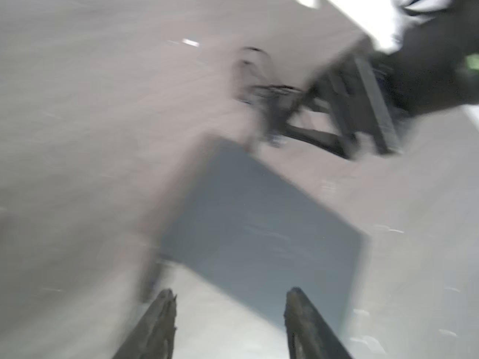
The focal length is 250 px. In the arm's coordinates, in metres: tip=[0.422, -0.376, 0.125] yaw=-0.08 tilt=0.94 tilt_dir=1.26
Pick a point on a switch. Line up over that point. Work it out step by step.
Switch: at (248, 227)
Where the gripper would land: (184, 297)
Gap right in the image ≈ 0.044 m
Gap up in the image ≈ 0.047 m
Image right, in the arm's axes = (cos(yaw), sin(yaw)) = (cos(-0.08), sin(-0.08)) = (0.997, -0.080)
Image up, in the arm's axes = (-sin(yaw), cos(yaw)) = (0.080, 0.997)
Move = gap right · image right + gap up · image up = 0.044 · (0.997, -0.080) + 0.047 · (0.080, 0.997) = (0.048, 0.043) m
Goal = tip + move = (0.422, -0.376) + (0.048, 0.043) = (0.470, -0.333) m
Length of the move = √(0.048² + 0.043²) = 0.064 m
Already lined up (within 0.02 m)? 0.064 ≥ 0.02, so no
